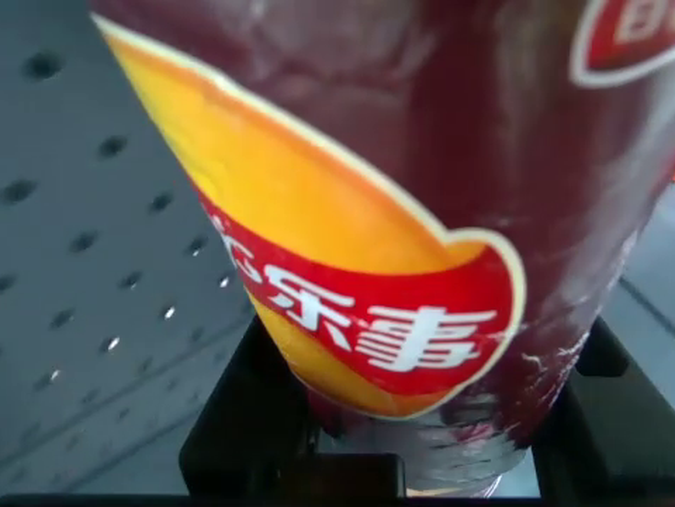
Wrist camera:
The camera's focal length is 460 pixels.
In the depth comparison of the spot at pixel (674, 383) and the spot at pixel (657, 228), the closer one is the spot at pixel (674, 383).
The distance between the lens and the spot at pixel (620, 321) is 0.22 m.
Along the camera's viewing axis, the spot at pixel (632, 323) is 0.22 m out.
